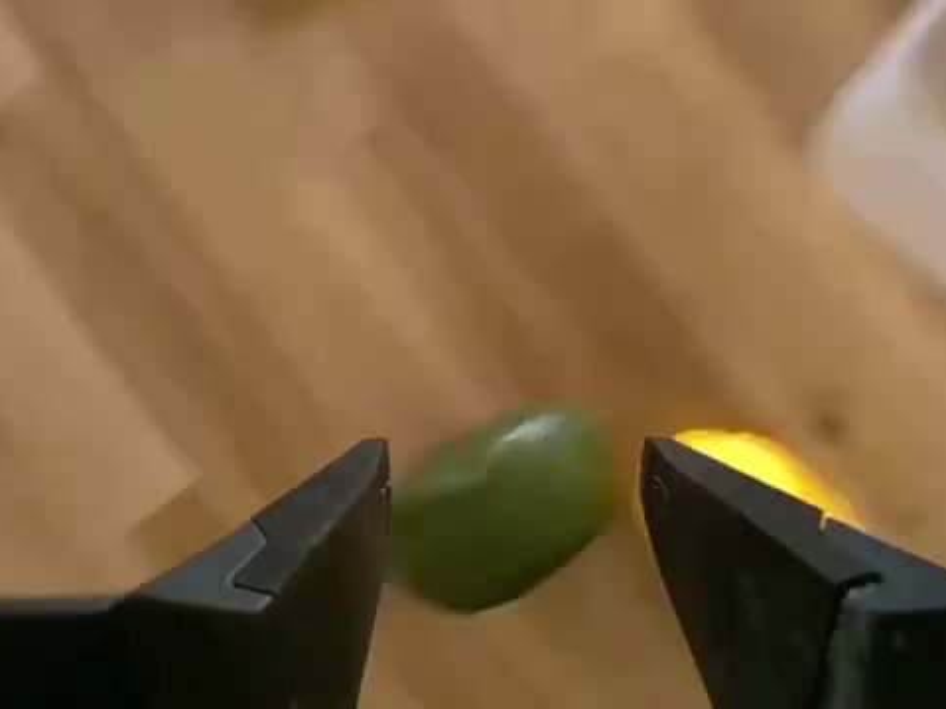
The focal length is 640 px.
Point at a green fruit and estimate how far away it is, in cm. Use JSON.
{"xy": [505, 501], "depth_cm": 16.7}
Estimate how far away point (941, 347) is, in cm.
19.6
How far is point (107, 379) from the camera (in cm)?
22.2
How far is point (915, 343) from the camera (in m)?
0.196
